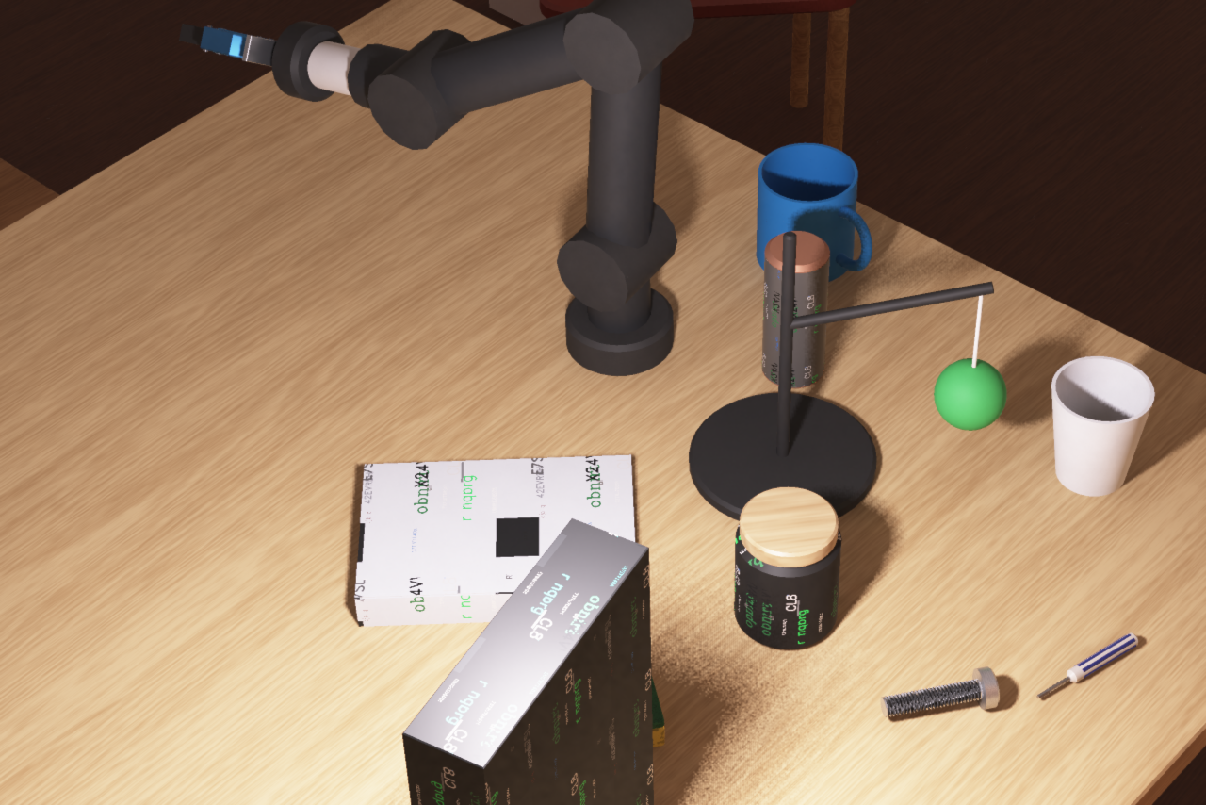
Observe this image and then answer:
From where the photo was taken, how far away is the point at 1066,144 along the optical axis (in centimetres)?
377.2

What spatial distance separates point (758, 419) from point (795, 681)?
27.3 centimetres

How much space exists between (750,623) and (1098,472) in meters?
0.317

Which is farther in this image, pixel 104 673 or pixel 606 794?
pixel 104 673

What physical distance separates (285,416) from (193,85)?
2.042 meters

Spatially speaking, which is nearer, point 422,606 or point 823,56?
point 422,606

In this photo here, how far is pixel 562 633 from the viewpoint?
142.6cm

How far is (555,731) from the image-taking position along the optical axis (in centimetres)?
143.5

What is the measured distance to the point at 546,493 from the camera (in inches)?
74.89

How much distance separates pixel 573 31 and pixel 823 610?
47.7cm

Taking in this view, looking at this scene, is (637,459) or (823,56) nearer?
(637,459)

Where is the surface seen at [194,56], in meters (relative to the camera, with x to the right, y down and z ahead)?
(-0.681, -0.577, 4.017)

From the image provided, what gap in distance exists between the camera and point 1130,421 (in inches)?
73.33

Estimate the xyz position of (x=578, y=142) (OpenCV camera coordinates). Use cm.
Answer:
(-2.3, -24.8, 229.9)

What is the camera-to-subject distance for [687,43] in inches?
157.71

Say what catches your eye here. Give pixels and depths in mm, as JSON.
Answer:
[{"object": "ball", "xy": [969, 394], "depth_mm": 1867}, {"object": "book", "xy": [474, 531], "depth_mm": 1873}]

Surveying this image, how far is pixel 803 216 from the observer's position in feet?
6.829

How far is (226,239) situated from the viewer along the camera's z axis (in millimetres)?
2203
